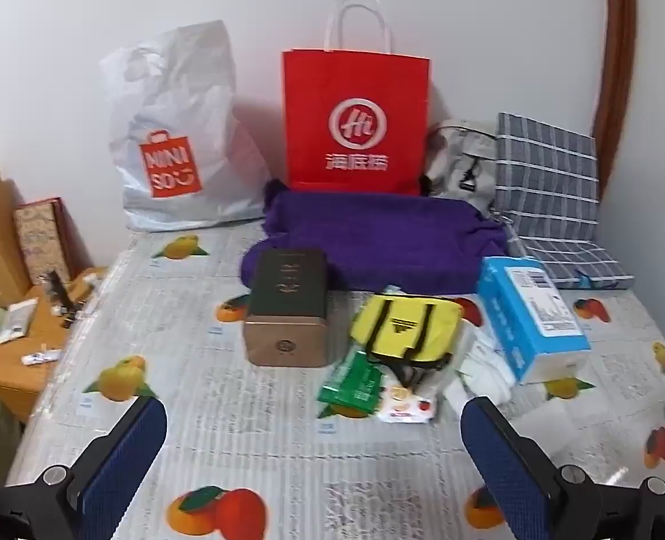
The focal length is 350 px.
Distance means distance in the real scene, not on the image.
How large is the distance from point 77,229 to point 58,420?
0.625 meters

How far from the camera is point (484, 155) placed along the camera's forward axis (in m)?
0.558

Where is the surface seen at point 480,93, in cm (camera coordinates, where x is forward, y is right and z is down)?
(60.9, 30.3, -36.3)

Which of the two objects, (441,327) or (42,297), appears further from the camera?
(42,297)

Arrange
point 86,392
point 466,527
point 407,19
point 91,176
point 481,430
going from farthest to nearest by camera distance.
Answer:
point 91,176 → point 407,19 → point 86,392 → point 466,527 → point 481,430

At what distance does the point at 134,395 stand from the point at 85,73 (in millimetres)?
651

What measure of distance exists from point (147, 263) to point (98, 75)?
1.434ft

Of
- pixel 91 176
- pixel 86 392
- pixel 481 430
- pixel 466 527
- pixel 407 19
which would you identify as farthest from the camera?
pixel 91 176

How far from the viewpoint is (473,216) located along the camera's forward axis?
1.807 feet

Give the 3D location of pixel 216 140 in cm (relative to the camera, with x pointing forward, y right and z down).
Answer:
(44.3, -15.6, -18.1)

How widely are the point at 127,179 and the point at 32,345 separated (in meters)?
0.427

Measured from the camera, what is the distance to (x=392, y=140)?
1.783ft

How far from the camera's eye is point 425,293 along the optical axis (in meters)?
0.444

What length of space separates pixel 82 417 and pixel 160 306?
17.7cm

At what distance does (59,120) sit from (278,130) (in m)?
0.502

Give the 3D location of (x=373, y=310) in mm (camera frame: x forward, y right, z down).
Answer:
(364, 43, 42)

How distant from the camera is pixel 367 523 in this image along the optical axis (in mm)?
224

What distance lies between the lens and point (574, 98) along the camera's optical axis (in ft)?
1.969

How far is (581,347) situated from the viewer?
1.006 feet

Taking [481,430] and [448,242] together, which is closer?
[481,430]

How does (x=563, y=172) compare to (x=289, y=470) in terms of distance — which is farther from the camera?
(x=563, y=172)

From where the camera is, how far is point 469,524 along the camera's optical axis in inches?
8.62

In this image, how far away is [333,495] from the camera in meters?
0.243
